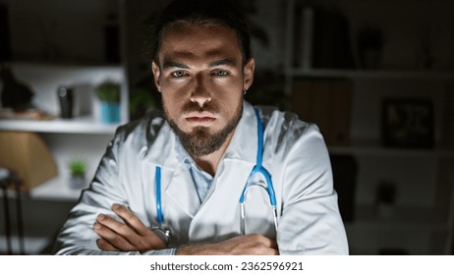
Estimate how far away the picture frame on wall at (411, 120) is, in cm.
123.3
